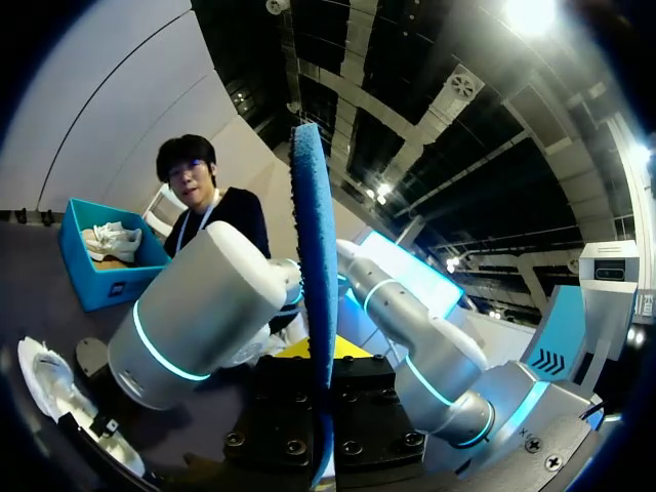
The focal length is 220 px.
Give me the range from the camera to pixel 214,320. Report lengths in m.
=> 0.12
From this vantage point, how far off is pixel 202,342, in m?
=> 0.12
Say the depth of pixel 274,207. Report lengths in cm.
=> 248
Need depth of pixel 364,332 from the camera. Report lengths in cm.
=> 200
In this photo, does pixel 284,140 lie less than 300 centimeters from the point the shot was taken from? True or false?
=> false
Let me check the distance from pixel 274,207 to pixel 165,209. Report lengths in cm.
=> 135
